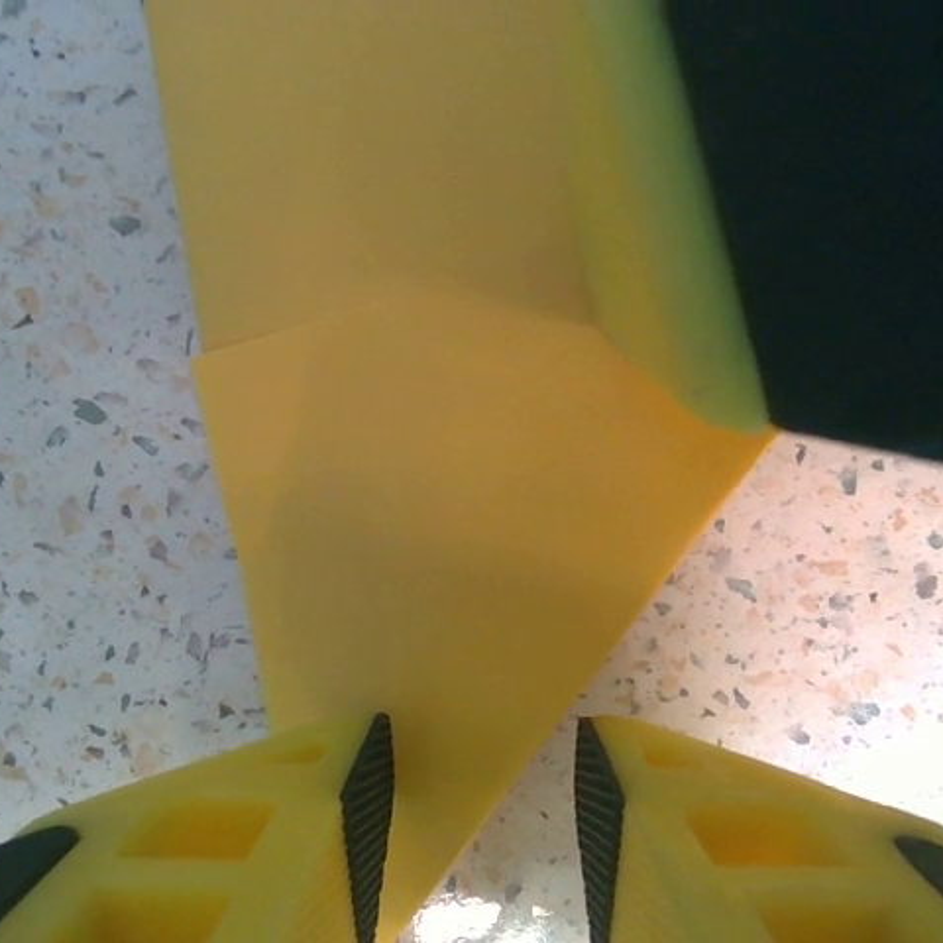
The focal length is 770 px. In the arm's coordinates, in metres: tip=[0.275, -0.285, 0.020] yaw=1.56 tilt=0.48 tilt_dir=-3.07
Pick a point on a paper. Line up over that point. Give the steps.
Paper: pixel (435, 531)
Spot straight below the gripper: (486, 728)
Offset right in the picture ≈ -0.006 m
Offset up in the picture ≈ 0.026 m
Picture right, in the arm's axes = (cos(yaw), sin(yaw)) = (cos(1.56), sin(1.56)) = (0.011, 1.000)
Picture up, in the arm's axes = (-sin(yaw), cos(yaw)) = (-1.000, 0.011)
Move = offset right × picture right + offset up × picture up = -0.006 × (0.011, 1.000) + 0.026 × (-1.000, 0.011) = (-0.026, -0.006) m
Target = tip + move = (0.275, -0.285) + (-0.026, -0.006) = (0.249, -0.291) m
Distance to move = √((-0.026)² + (-0.006)²) = 0.027 m
Lined up before the move (within 0.02 m)? 0.027 ≥ 0.02, so no
